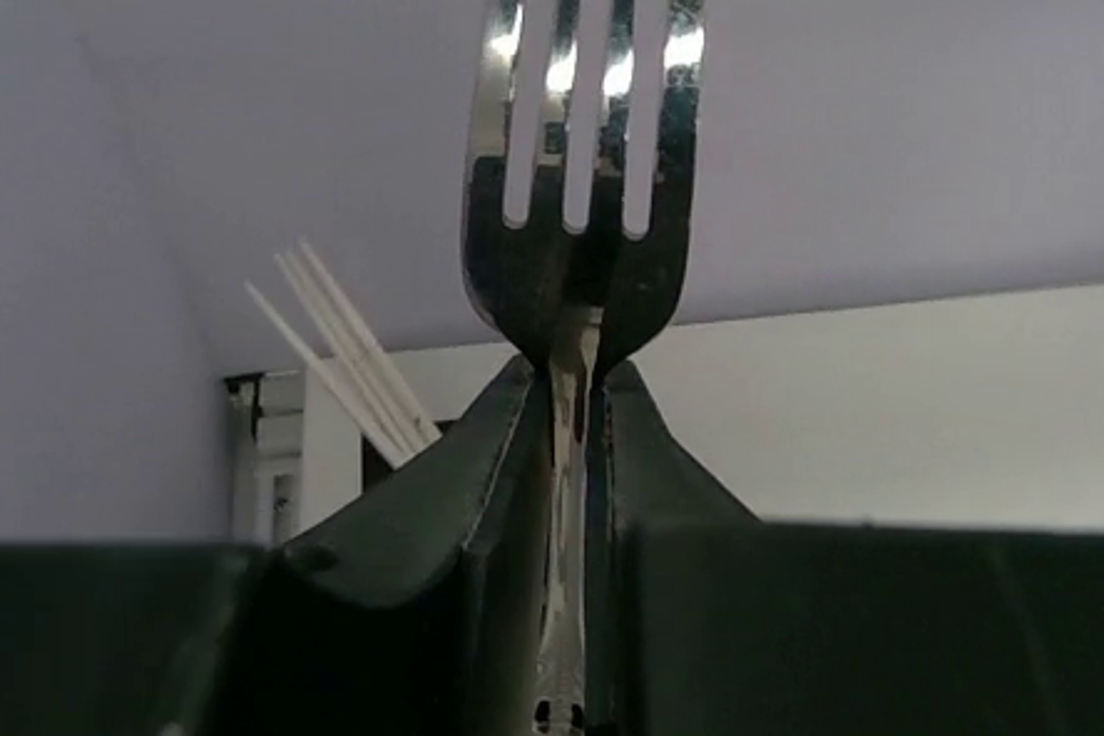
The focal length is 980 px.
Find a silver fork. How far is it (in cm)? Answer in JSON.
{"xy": [575, 297], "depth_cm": 12.8}
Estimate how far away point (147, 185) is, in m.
0.467
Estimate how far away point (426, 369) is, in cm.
58.5
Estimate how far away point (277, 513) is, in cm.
54.0
